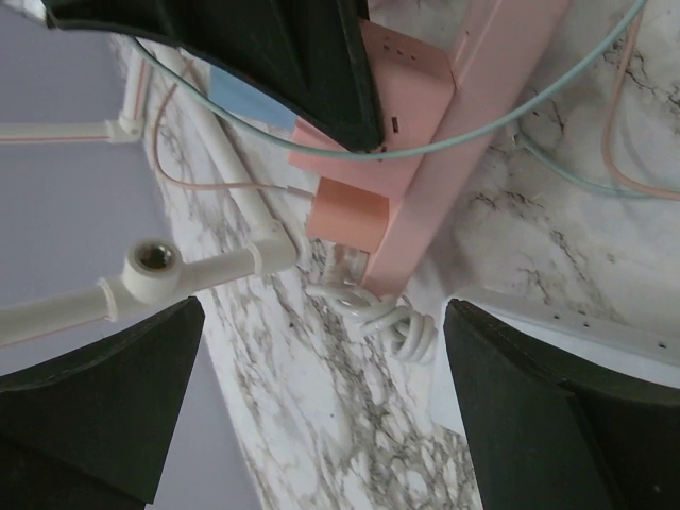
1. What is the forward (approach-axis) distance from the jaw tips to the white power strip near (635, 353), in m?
0.005 metres
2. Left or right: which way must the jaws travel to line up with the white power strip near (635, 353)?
Right
